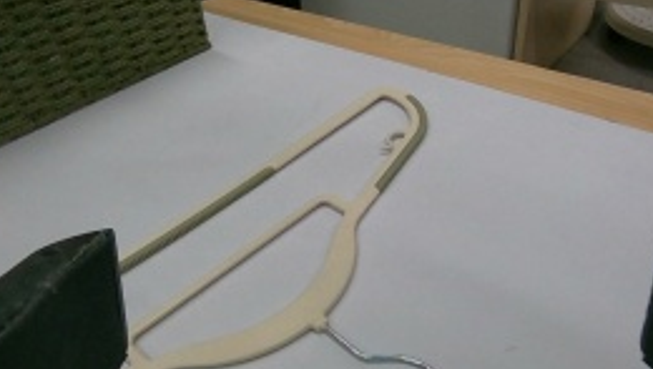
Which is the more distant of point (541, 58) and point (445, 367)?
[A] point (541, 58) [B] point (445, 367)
[A]
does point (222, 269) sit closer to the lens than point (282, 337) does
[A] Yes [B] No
[B]
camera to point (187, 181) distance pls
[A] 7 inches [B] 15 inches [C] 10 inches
[B]
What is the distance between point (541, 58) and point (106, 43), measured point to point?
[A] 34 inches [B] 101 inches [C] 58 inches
[C]
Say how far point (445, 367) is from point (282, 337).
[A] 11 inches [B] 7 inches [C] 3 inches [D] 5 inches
[C]
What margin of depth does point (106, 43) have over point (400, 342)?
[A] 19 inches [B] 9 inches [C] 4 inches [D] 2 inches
[B]
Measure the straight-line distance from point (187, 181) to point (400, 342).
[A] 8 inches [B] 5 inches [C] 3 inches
[A]
